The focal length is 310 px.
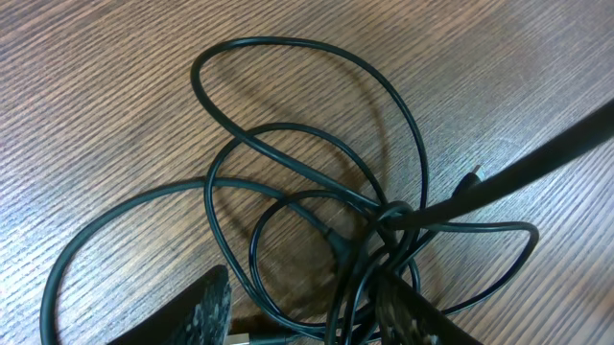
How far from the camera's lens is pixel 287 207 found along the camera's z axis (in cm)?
15.2

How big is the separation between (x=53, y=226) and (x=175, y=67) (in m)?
0.081

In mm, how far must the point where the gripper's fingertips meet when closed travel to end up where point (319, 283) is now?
67

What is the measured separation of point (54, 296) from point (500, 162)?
0.240m

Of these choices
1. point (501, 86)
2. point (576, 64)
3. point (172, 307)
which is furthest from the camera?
point (576, 64)

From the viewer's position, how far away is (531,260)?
20.5 centimetres

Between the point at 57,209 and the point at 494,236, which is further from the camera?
the point at 494,236

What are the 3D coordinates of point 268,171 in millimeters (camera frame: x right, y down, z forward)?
(-19, -1, 149)

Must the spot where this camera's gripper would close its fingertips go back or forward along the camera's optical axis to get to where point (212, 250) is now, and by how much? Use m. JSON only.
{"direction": "forward", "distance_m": 0.046}

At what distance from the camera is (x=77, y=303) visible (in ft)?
0.412

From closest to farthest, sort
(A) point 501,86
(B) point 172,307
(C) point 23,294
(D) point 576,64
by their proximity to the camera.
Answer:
(B) point 172,307
(C) point 23,294
(A) point 501,86
(D) point 576,64

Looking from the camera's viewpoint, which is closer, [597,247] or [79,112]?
[79,112]

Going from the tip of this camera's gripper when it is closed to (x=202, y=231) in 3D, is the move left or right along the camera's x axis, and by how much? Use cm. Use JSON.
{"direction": "left", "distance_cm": 4.6}

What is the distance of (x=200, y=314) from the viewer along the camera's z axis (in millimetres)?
70

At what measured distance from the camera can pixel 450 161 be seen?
0.182 metres

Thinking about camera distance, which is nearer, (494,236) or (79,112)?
(79,112)

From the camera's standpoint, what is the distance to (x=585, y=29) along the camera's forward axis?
0.710 ft

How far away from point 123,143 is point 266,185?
63 millimetres

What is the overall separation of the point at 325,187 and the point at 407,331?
0.299 feet

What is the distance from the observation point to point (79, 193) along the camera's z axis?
4.92 inches

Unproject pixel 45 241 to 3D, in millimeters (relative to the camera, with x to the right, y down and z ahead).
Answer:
(-104, 27, 122)

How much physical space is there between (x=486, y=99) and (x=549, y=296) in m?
0.144

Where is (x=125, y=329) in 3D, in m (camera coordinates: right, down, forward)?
(-0.078, 0.067, 0.131)

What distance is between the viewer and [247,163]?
146 millimetres

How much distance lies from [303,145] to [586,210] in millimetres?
218

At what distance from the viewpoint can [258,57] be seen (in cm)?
14.6

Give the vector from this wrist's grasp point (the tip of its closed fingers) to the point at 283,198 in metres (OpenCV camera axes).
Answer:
(-0.010, -0.021, 0.054)
